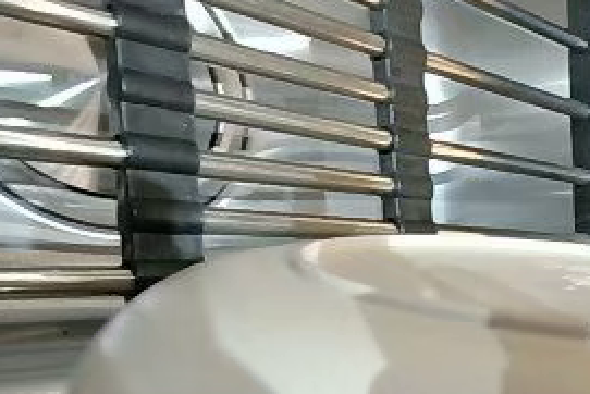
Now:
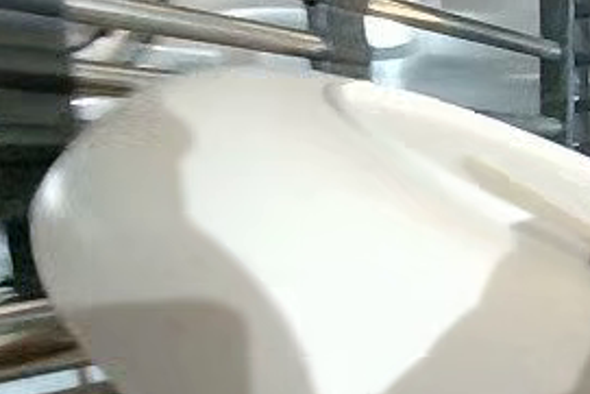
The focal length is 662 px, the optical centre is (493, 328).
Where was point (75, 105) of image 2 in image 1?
[206, 245]
